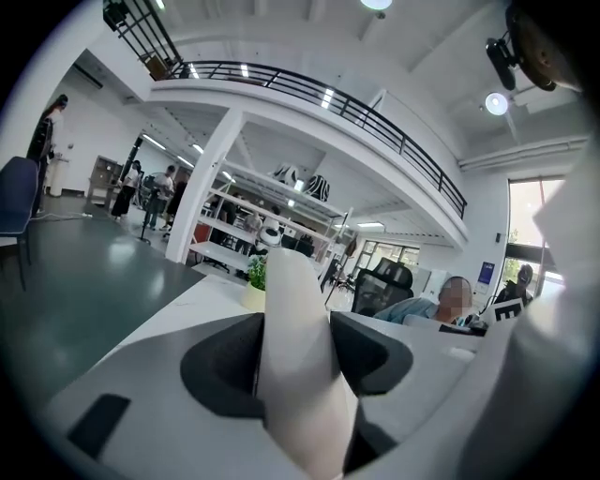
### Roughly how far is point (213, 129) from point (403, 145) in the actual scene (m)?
3.99 metres

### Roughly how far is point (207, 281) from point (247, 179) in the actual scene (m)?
2.06 metres

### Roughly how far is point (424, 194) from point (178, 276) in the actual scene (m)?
3.80 metres

